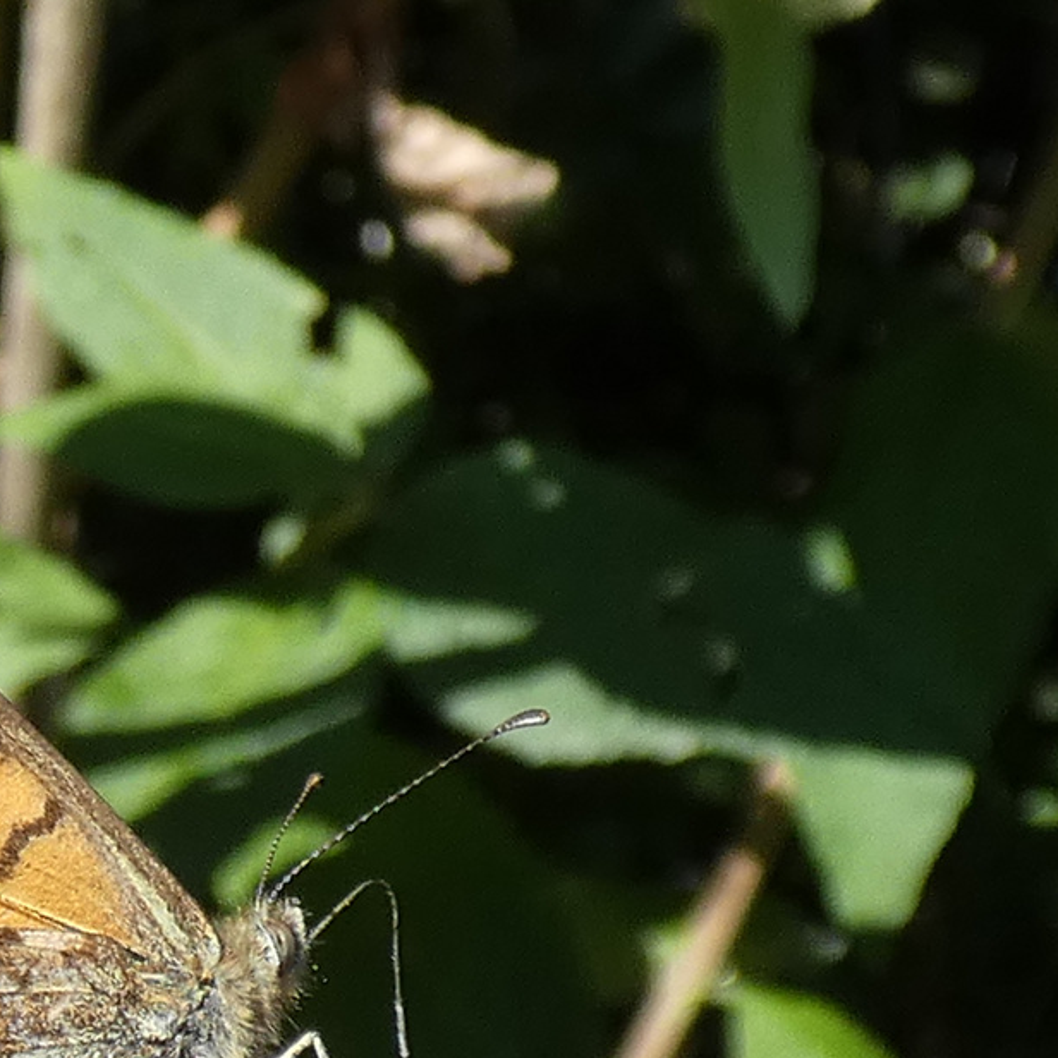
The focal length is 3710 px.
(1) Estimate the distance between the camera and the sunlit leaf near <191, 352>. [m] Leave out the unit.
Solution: 0.149
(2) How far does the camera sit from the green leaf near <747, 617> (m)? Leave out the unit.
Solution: 0.139
